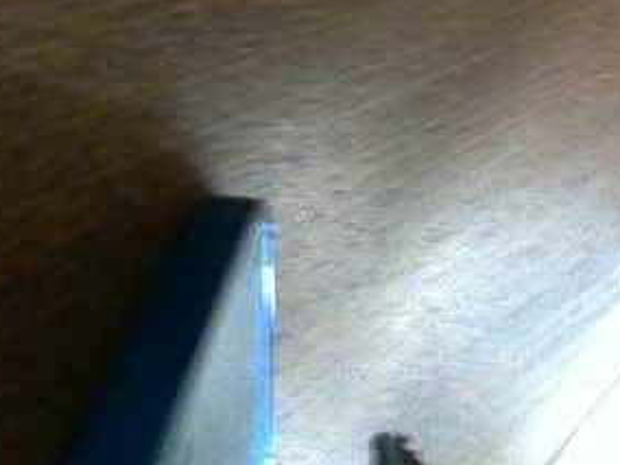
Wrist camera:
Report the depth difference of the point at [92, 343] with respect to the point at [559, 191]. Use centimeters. -7
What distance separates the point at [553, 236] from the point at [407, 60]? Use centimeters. 8
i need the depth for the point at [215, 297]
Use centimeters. 8
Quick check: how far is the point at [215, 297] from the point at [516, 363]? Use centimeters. 12
